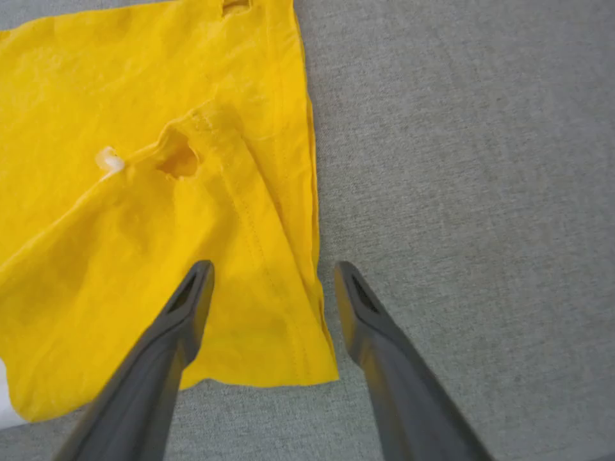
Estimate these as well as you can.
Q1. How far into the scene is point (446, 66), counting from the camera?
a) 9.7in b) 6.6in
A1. b)

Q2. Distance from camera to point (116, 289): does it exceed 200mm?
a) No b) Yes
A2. a)

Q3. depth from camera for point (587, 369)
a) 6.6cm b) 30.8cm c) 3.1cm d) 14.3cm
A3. d)

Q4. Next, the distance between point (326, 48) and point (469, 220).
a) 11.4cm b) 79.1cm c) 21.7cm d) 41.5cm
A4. a)

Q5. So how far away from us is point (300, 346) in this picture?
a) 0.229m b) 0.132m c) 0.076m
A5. b)

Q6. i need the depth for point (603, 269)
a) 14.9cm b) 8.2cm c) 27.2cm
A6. a)

